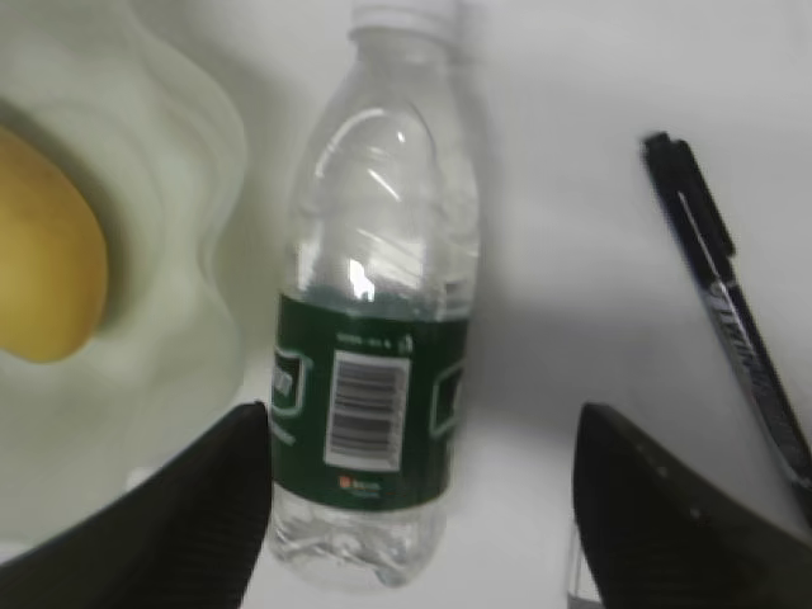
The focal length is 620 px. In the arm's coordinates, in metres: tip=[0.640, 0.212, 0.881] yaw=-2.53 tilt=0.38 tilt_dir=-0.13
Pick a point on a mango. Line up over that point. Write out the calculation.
Mango: at (52, 240)
Going straight down, the gripper lands at: (498, 351)
Gap right in the picture: about -0.146 m
Gap up in the picture: about 0.037 m
Picture right, in the arm's axes = (cos(yaw), sin(yaw)) = (cos(-2.53), sin(-2.53)) = (-0.819, -0.574)
Picture up, in the arm's axes = (-sin(yaw), cos(yaw)) = (0.574, -0.819)
Move = gap right * picture right + gap up * picture up = -0.146 * (-0.819, -0.574) + 0.037 * (0.574, -0.819) = (0.141, 0.054) m
New position = tip + move = (0.640, 0.212) + (0.141, 0.054) = (0.781, 0.266) m
Distance to move = sqrt(0.141^2 + 0.054^2) = 0.151 m
Lined up before the move (within 0.02 m)? 0.151 >= 0.02, so no
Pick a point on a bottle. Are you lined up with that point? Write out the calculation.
Bottle: at (382, 254)
Going straight down, the gripper lands at: (498, 351)
Gap right in the picture: about -0.028 m
Gap up in the picture: about 0.035 m
Picture right, in the arm's axes = (cos(yaw), sin(yaw)) = (cos(-2.53), sin(-2.53)) = (-0.819, -0.574)
Picture up, in the arm's axes = (-sin(yaw), cos(yaw)) = (0.574, -0.819)
Move = gap right * picture right + gap up * picture up = -0.028 * (-0.819, -0.574) + 0.035 * (0.574, -0.819) = (0.043, -0.013) m
New position = tip + move = (0.640, 0.212) + (0.043, -0.013) = (0.683, 0.199) m
Distance to move = sqrt(0.043^2 + (-0.013)^2) = 0.045 m
Lined up (within 0.02 m)? 0.045 >= 0.02, so no
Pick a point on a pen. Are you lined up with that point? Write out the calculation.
Pen: at (700, 231)
Going straight down, the gripper lands at: (498, 351)
Gap right in the picture: about 0.061 m
Gap up in the picture: about 0.042 m
Picture right, in the arm's axes = (cos(yaw), sin(yaw)) = (cos(-2.53), sin(-2.53)) = (-0.819, -0.574)
Picture up, in the arm's axes = (-sin(yaw), cos(yaw)) = (0.574, -0.819)
Move = gap right * picture right + gap up * picture up = 0.061 * (-0.819, -0.574) + 0.042 * (0.574, -0.819) = (-0.026, -0.069) m
New position = tip + move = (0.640, 0.212) + (-0.026, -0.069) = (0.614, 0.143) m
Distance to move = sqrt((-0.026)^2 + (-0.069)^2) = 0.074 m
Lined up (within 0.02 m)? 0.074 >= 0.02, so no
